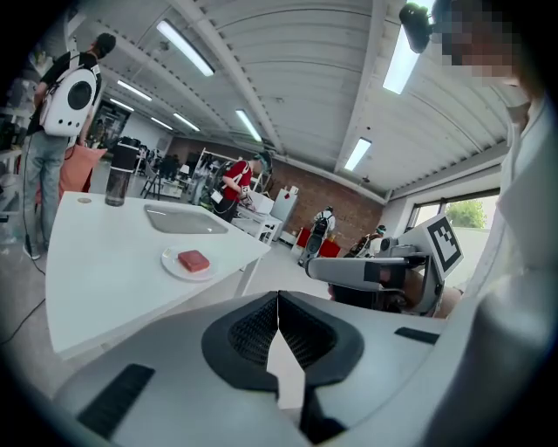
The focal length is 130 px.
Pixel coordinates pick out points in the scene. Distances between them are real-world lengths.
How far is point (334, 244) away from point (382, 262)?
147.29 inches

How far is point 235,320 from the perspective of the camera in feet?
0.200

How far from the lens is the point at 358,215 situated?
3771 millimetres

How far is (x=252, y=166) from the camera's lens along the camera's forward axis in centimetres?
144.1

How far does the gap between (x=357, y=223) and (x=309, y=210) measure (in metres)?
1.578

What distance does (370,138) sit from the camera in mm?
1904

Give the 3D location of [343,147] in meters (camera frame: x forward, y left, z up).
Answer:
(2.329, -1.362, 1.595)

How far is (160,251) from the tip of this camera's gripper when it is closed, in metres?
0.364

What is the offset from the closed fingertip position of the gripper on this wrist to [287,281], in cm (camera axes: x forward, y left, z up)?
(187.8, -14.2, -84.7)

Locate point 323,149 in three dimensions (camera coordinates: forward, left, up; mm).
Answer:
(3158, -1234, 2003)

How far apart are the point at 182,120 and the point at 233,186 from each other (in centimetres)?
480.1

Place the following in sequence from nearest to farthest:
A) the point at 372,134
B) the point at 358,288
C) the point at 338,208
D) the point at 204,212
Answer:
the point at 358,288 → the point at 204,212 → the point at 372,134 → the point at 338,208

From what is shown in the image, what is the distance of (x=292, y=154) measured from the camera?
427.1 centimetres

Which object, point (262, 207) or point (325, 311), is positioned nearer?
point (325, 311)

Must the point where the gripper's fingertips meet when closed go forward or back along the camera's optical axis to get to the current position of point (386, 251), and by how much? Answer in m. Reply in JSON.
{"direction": "forward", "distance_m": 0.042}

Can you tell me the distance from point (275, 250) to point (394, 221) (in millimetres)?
3142

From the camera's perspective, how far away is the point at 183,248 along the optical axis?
35.0 centimetres

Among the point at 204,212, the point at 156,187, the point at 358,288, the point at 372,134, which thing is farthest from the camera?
the point at 156,187

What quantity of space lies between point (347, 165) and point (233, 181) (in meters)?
2.590

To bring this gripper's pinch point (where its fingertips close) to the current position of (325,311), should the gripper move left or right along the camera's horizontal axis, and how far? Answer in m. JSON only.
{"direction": "right", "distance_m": 0.021}

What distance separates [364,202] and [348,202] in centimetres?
55.6

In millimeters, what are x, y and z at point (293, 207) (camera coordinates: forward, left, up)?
(3989, -477, 525)

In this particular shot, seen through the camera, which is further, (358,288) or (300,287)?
(300,287)

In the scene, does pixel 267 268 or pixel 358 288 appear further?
pixel 267 268

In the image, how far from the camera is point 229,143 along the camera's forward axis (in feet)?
14.668

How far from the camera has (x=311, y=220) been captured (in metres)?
4.103

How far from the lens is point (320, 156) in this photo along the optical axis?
11.771 feet
